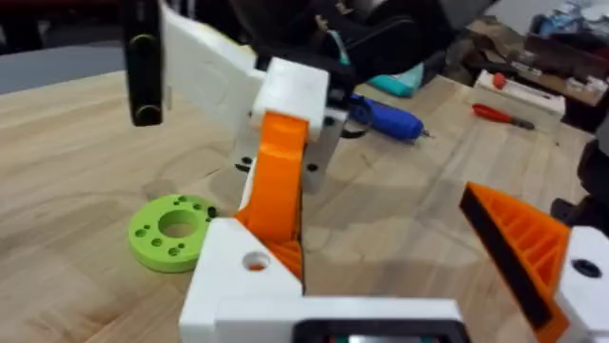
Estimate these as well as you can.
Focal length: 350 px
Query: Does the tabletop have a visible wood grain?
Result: Yes, it does.
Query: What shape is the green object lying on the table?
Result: A round ring with small holes.
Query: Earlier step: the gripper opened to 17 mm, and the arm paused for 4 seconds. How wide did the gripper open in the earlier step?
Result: 17 mm
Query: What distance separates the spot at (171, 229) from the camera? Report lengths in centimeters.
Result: ~35.0 cm
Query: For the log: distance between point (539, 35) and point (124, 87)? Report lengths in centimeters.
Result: ~139.7 cm
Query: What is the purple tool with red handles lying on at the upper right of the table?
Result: The handles are red, but nothing purple; it's on the wooden tabletop.
